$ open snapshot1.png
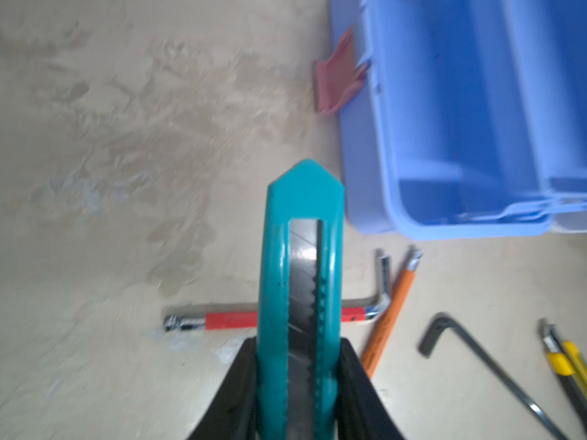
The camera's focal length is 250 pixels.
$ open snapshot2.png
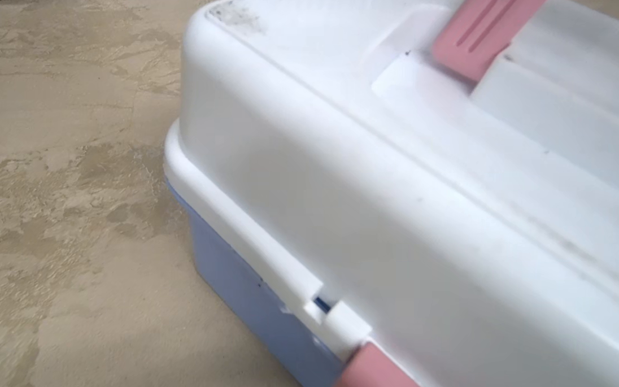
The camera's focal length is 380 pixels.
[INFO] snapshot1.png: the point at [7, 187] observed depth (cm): 16.8
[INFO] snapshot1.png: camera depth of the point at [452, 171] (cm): 26.1
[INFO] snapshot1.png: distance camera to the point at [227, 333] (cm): 18.8
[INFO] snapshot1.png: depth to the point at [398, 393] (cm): 21.5
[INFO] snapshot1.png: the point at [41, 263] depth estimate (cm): 16.7
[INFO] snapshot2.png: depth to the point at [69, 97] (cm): 27.5
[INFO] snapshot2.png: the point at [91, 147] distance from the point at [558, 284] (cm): 26.4
